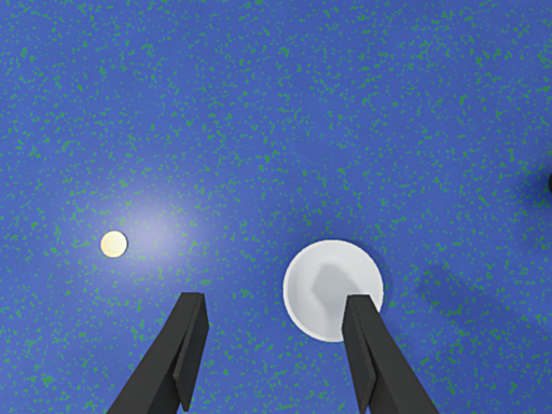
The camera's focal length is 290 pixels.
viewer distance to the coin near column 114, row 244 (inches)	10
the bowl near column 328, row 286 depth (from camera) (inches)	10
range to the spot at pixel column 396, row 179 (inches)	10
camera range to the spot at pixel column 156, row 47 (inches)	10
